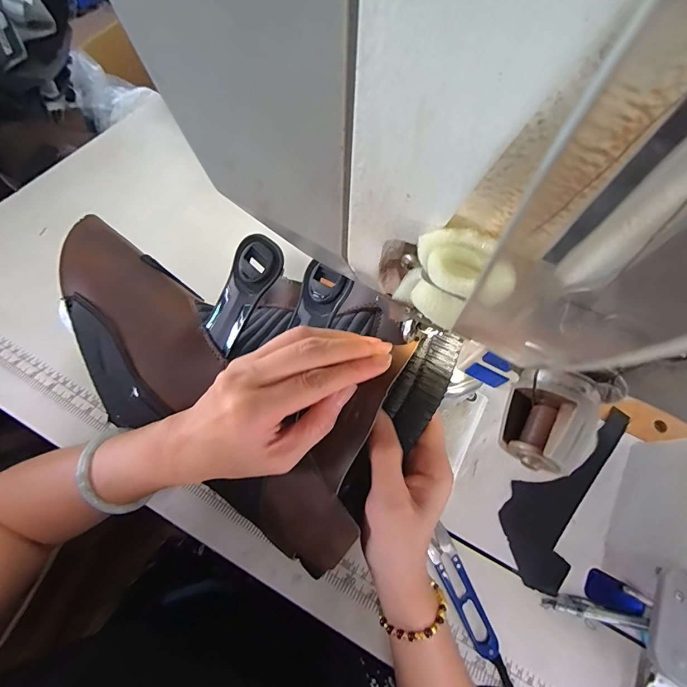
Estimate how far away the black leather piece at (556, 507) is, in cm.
39.0
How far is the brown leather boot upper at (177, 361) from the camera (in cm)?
28.4
